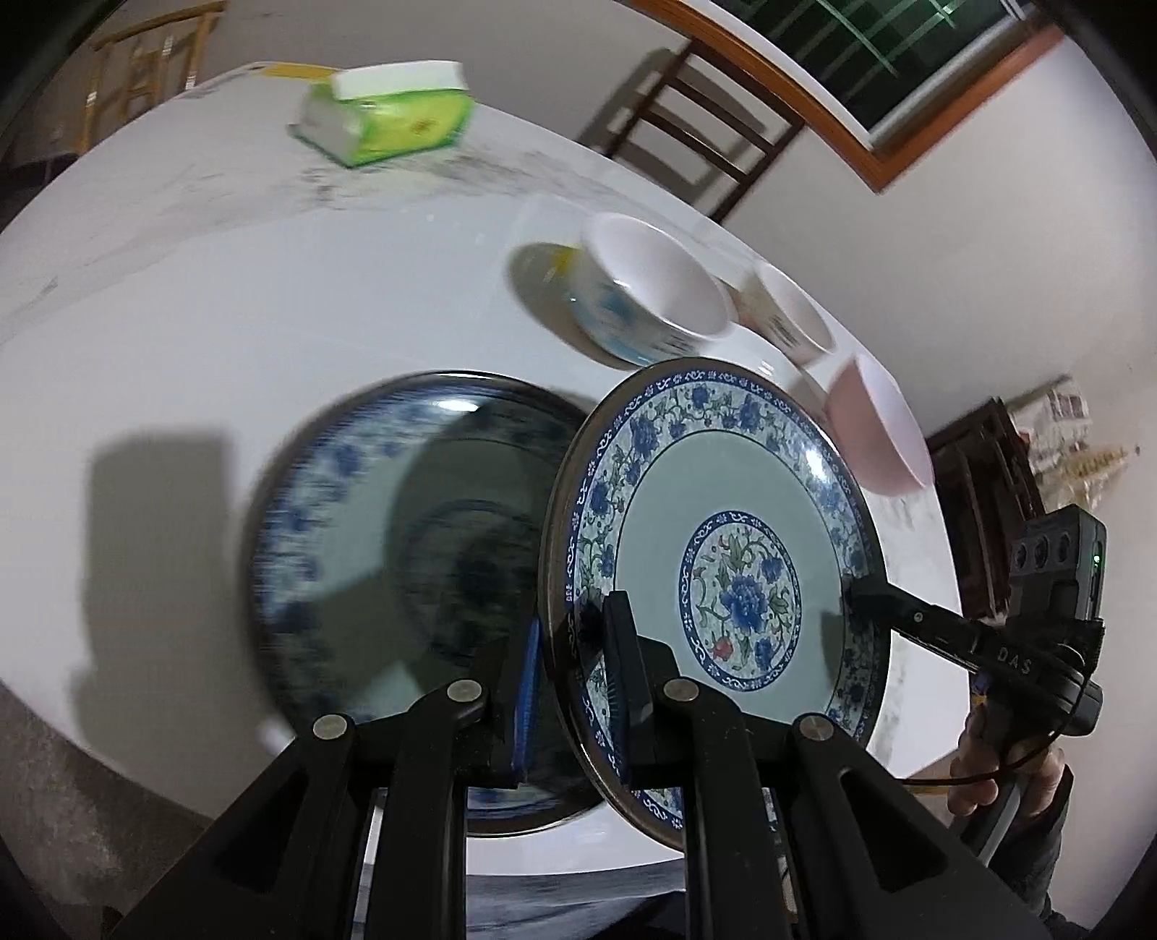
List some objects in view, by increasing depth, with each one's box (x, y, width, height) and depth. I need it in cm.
- white floral bowl: [568, 213, 167, 153], 30.7 cm
- pink bowl: [825, 354, 109, 142], 30.9 cm
- white floral bowl: [740, 262, 95, 106], 33.5 cm

